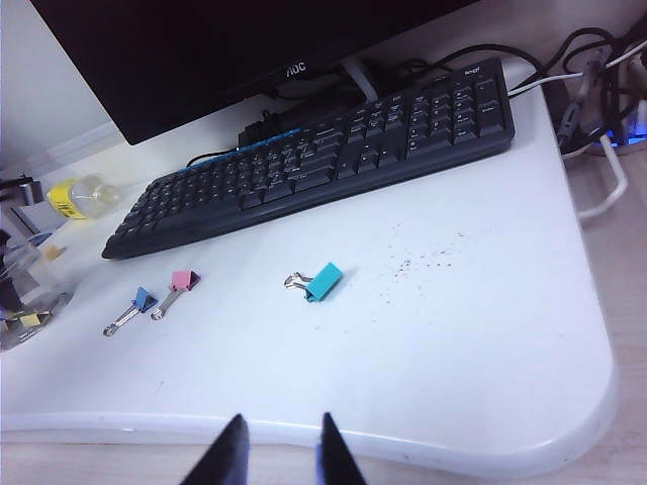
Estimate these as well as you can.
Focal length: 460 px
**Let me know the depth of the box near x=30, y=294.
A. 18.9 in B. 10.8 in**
A. 18.9 in

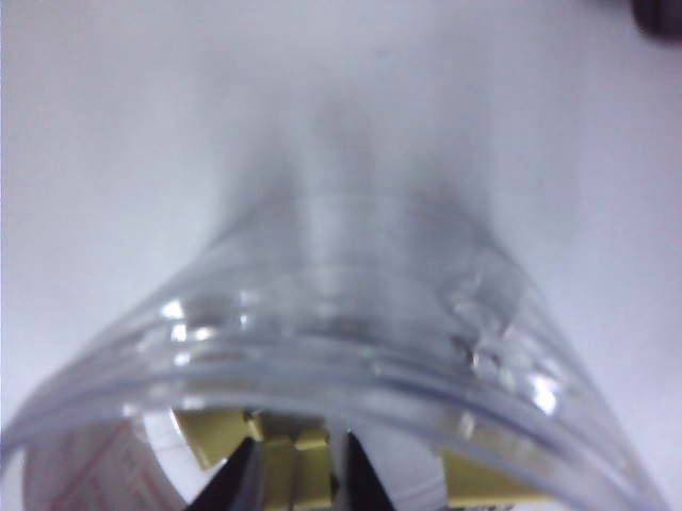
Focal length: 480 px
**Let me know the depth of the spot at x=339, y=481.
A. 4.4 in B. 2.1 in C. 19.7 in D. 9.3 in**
A. 4.4 in

